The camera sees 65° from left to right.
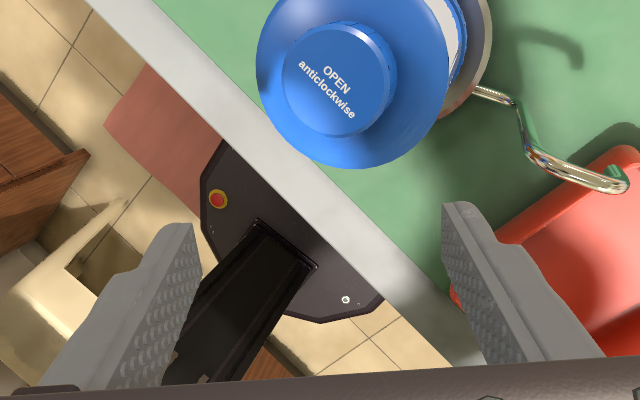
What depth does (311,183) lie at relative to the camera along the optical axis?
47.3cm

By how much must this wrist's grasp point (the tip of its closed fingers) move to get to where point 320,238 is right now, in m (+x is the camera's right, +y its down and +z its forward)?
(0.002, 0.073, 0.961)

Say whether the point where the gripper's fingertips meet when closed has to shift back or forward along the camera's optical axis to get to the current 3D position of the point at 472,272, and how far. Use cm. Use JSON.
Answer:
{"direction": "back", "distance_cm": 3.7}

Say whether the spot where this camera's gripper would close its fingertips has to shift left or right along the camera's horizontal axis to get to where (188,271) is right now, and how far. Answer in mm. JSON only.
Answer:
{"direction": "left", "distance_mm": 39}

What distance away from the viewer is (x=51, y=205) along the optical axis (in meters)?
1.634

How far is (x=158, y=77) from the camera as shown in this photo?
138.1cm

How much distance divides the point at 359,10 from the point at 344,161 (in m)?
0.070

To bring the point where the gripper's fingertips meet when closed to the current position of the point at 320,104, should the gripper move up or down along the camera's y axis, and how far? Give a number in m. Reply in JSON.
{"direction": "up", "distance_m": 0.054}

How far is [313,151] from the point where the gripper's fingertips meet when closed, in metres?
0.096

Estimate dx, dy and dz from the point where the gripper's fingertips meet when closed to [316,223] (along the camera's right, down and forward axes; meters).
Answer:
(-0.003, 0.010, 0.324)

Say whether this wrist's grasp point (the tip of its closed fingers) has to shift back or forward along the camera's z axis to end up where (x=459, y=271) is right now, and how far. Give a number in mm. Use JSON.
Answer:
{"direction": "back", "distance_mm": 25}

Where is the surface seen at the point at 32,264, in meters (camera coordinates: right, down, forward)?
(-0.966, 0.217, 1.703)

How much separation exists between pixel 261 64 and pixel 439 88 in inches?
3.32

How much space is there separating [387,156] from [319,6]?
0.245ft

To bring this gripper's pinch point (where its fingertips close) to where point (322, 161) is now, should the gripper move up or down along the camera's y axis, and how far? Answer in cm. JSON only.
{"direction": "up", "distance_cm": 3.2}

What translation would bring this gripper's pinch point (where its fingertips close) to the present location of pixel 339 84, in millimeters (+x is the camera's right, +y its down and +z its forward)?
(9, -61, 50)

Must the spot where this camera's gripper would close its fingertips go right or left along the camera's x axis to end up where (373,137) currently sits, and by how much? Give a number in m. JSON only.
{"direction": "right", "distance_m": 0.026}

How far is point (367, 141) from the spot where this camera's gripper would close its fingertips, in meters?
0.091

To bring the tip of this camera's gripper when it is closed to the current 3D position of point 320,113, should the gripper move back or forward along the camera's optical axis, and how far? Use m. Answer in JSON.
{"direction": "forward", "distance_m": 0.058}

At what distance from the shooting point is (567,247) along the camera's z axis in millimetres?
412
